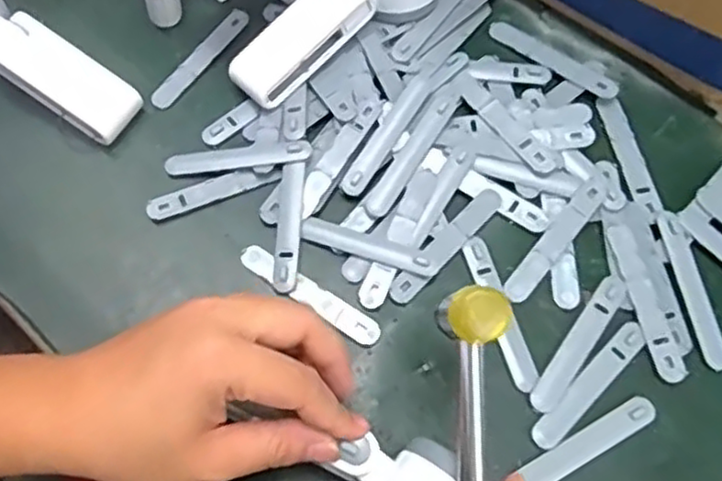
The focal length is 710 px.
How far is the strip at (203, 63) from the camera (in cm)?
49.7
